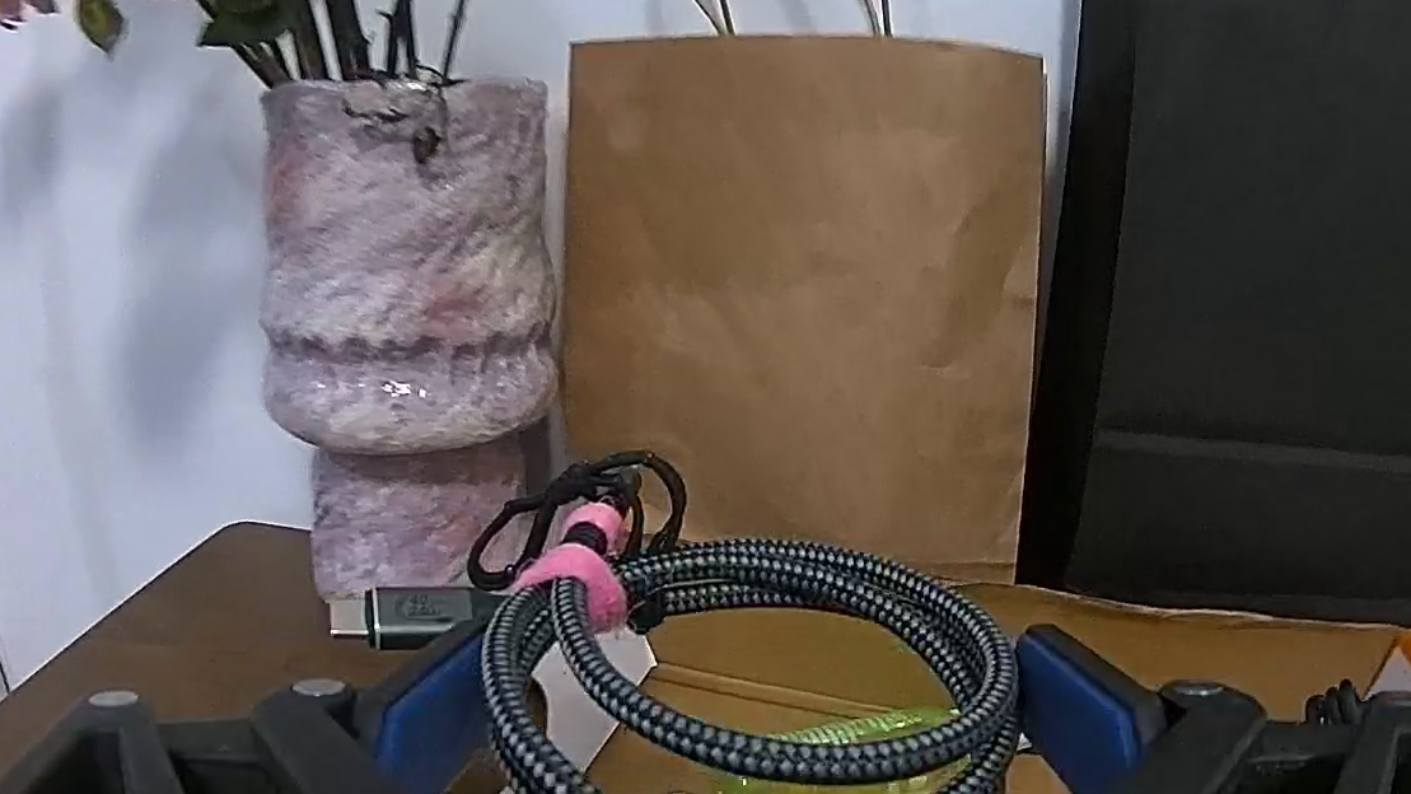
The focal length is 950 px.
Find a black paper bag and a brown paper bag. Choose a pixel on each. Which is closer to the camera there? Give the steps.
Black paper bag: at (1339, 280), depth ≈ 31.3 cm
Brown paper bag: at (804, 293), depth ≈ 38.4 cm
Compare the depths: 31.3 < 38.4
Closer to the camera: black paper bag
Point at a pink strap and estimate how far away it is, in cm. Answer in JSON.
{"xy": [607, 592], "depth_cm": 15.7}
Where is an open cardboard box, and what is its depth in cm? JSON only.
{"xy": [1211, 638], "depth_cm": 32.0}
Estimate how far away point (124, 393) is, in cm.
51.6
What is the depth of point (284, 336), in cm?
35.1
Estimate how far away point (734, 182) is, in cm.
38.4
